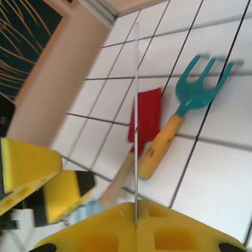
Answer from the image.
What's the z-distance of the teal garden fork located at <197, 90> from the camera? Tell me briefly.
Answer: Depth: 35.4 cm.
How far away from the viewer does the point at <230, 28> sit? Tell me briefly.
Answer: It's 39.1 cm away.
Quick one: depth of the point at <20, 219>? Tell me briefly.
Answer: Estimated at 59.5 cm.
